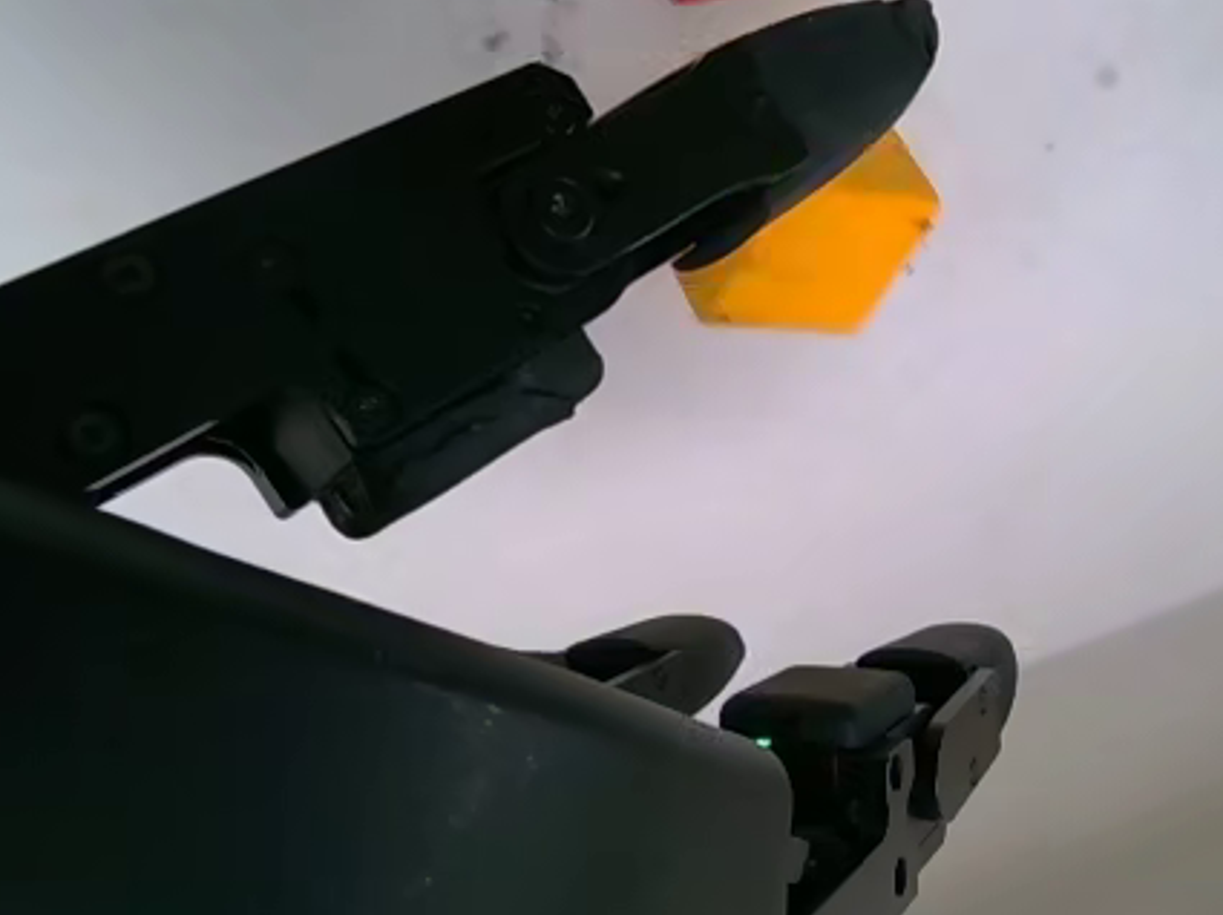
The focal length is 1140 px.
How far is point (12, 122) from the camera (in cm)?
23.5
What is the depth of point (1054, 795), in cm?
109.0
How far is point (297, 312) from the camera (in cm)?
8.0
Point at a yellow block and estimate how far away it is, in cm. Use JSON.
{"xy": [815, 271], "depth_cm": 29.5}
